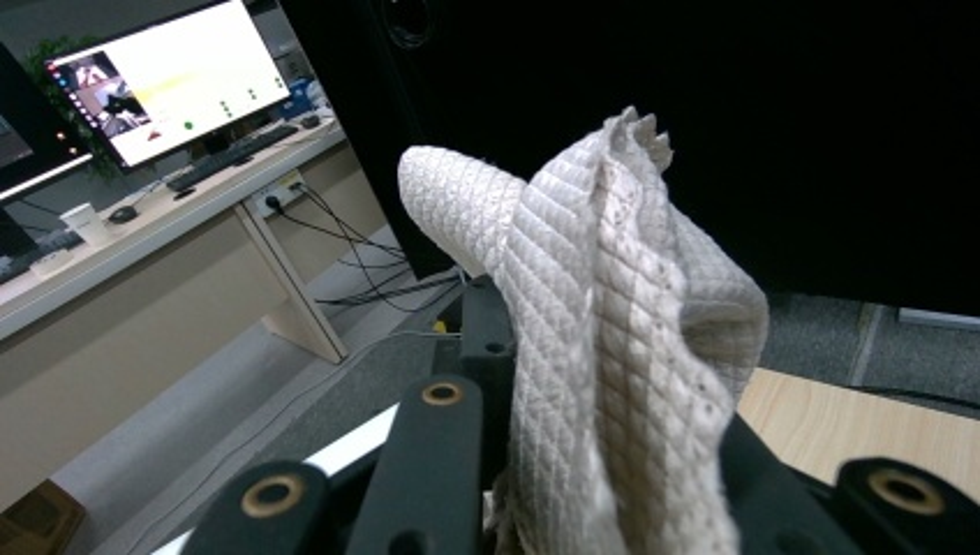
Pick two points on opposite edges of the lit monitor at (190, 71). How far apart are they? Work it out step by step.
True span: about 62.1 cm
Opposite edges: (74, 120), (262, 42)
Span in the image = sqrt((262 - 74)^2 + (120 - 42)^2) = 204 px
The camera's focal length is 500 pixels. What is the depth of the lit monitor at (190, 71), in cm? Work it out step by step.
Depth = focal length * true span / span in the image = 500 * 62.1 / 204 = 152.2 cm
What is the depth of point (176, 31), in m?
1.585
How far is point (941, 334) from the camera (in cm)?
112.5
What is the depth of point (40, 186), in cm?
149.0
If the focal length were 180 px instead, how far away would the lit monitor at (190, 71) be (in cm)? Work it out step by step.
Depth = focal length * true span / span in the image = 180 * 62.1 / 204 = 54.8 cm
